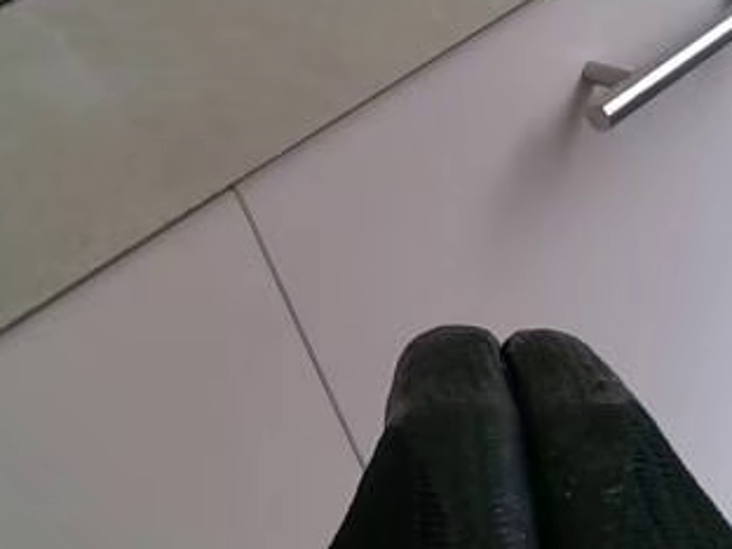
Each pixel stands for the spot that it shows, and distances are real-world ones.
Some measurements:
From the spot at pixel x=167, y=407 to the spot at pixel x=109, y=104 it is 9 centimeters.
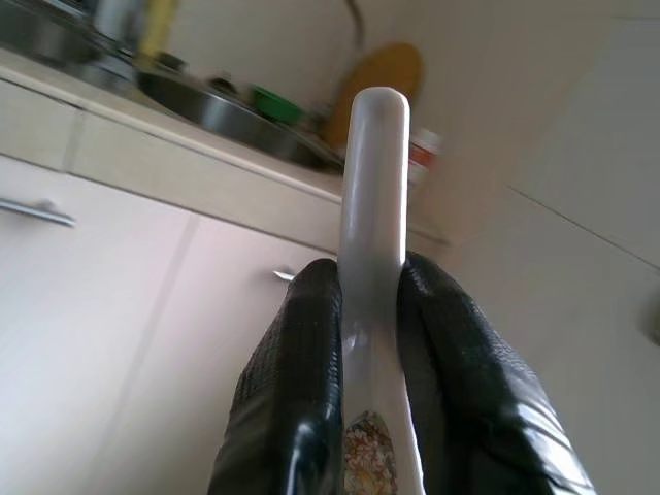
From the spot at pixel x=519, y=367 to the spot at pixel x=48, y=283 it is 55 centimeters.
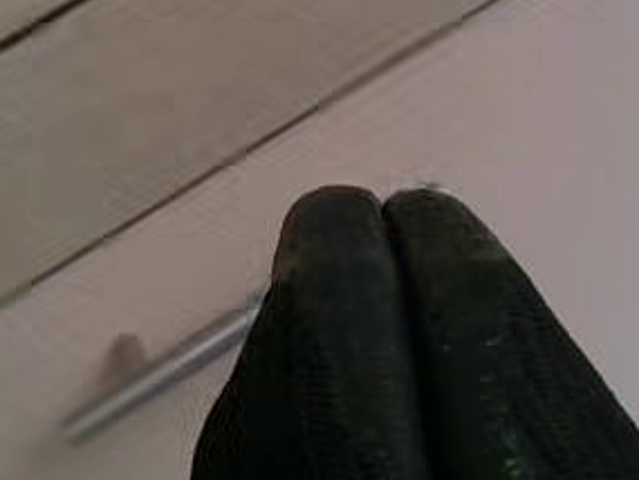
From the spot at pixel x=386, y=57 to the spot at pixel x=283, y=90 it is 4 centimeters.
